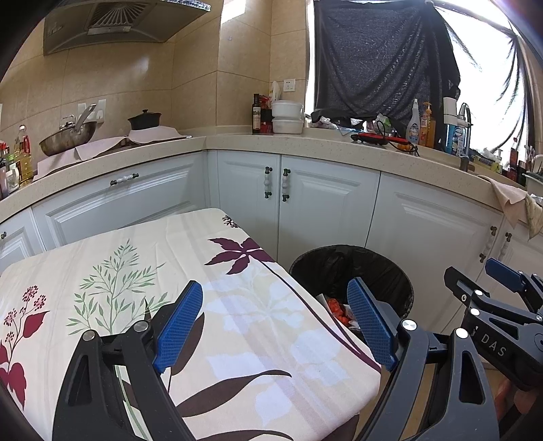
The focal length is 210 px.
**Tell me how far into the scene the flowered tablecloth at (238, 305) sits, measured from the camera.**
24.8 cm

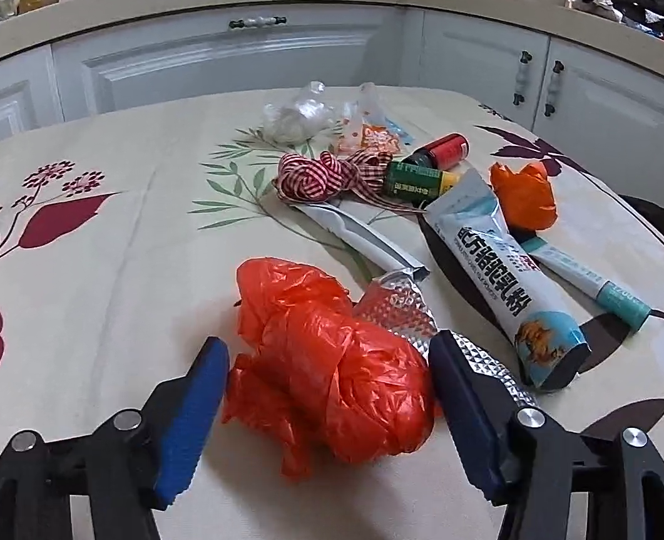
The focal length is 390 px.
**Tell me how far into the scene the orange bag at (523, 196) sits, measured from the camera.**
20.1 cm

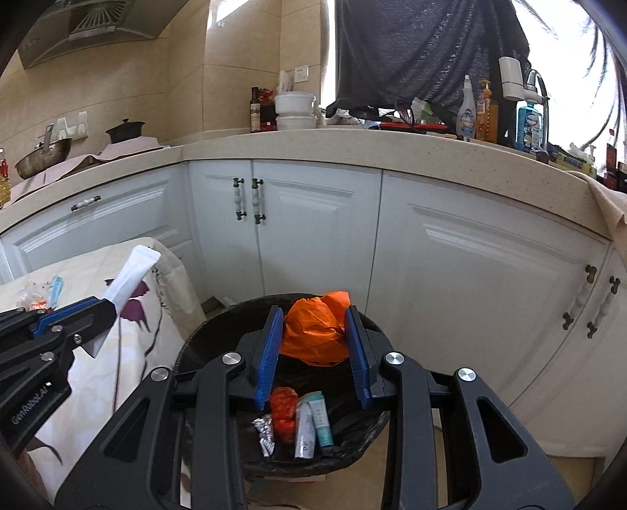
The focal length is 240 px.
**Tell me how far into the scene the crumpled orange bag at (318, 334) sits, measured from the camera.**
10.9 cm

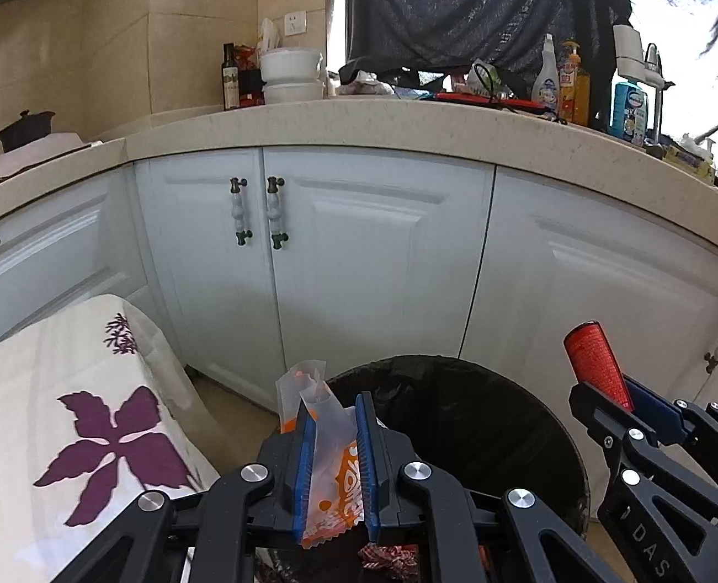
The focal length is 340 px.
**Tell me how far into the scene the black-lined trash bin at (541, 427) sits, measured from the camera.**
27.1 cm

